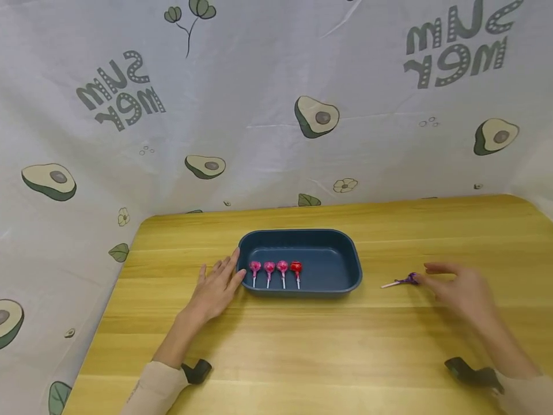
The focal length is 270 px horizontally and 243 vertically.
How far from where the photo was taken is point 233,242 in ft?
2.240

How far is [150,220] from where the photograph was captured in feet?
2.419

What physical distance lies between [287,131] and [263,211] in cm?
27.0

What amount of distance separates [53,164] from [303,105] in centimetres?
48.5

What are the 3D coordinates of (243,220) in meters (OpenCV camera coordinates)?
(-0.093, 0.039, 0.740)

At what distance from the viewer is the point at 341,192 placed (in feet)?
2.397

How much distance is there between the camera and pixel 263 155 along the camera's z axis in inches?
24.67

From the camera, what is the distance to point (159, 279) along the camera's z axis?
23.68 inches

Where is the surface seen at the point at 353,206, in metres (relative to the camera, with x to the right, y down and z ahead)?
(0.199, -0.002, 0.759)

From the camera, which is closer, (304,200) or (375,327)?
(375,327)

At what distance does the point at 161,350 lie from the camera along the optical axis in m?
0.411

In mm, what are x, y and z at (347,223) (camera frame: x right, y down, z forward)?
(173, 44, 710)

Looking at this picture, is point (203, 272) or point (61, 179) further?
point (203, 272)

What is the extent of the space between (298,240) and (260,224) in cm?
12.9

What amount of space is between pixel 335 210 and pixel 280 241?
19.8 cm

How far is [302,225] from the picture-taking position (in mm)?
721

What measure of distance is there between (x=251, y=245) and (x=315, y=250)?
0.147 m

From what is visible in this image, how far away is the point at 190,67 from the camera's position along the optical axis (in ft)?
1.502

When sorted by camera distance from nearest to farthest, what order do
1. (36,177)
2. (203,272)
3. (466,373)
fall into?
(36,177)
(466,373)
(203,272)

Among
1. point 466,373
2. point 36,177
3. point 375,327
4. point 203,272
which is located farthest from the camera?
point 203,272

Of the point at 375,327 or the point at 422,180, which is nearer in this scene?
the point at 375,327

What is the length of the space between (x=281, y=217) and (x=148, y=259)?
374 millimetres

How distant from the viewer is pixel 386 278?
1.940 ft
